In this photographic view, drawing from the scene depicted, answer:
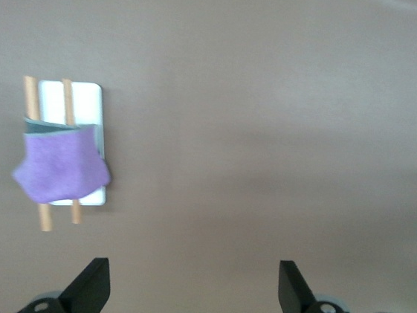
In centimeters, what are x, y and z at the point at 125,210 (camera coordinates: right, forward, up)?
(-17.5, 60.5, -11.5)

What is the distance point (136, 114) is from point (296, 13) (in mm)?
372

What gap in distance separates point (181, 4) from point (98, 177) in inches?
13.99

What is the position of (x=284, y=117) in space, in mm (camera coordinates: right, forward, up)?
(161, 608, 81)

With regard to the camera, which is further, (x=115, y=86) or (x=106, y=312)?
(x=106, y=312)

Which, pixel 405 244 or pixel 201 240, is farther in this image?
pixel 405 244

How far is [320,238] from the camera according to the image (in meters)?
0.671

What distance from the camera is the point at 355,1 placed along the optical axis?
22.93 inches

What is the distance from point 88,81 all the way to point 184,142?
0.703 ft

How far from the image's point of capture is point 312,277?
2.259 feet

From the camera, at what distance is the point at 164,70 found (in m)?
0.563

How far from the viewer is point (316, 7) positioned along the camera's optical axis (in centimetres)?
57.5

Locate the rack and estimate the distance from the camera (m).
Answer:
(85,106), 0.551 m

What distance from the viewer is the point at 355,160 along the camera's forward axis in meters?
0.645

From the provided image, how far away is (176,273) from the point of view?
645 millimetres

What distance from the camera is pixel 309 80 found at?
59.9 centimetres

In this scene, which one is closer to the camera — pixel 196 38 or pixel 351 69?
pixel 196 38

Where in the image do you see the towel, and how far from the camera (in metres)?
(59, 169), 0.454 metres

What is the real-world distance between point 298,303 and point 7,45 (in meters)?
0.626
